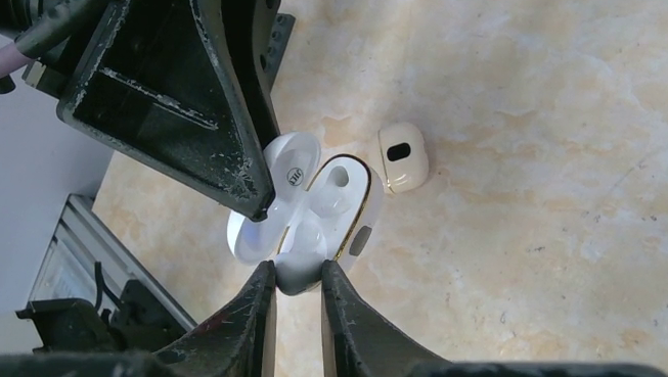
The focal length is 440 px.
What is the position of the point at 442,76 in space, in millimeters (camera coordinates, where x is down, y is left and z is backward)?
(-88, -85, -356)

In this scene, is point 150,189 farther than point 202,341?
Yes

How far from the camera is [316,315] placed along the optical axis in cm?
38.0

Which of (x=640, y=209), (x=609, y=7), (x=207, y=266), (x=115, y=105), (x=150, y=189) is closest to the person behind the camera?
(x=115, y=105)

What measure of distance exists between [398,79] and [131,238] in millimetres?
382

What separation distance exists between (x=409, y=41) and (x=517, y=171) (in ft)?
0.468

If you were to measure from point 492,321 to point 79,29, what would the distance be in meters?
0.291

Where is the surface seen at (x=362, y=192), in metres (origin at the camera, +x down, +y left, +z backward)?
(0.002, -0.010, -0.159)

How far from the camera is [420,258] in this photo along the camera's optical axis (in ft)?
1.114

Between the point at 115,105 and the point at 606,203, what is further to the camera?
the point at 606,203

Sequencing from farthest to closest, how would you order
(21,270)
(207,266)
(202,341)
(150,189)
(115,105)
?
(21,270), (150,189), (207,266), (115,105), (202,341)

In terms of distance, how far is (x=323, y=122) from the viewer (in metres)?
0.410

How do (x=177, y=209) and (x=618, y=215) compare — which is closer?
(x=618, y=215)

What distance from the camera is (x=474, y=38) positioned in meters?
0.347

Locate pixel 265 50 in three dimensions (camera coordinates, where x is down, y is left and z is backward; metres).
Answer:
(-0.064, 0.032, -0.207)

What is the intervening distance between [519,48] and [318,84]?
6.88 inches

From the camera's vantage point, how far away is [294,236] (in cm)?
16.0

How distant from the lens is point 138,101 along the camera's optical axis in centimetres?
16.4

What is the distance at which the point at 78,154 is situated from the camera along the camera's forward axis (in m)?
0.626

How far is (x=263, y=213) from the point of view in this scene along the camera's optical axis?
0.482 feet

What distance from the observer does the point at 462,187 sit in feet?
1.089

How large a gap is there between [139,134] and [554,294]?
0.264 meters

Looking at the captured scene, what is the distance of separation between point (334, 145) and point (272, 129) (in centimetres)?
22.0
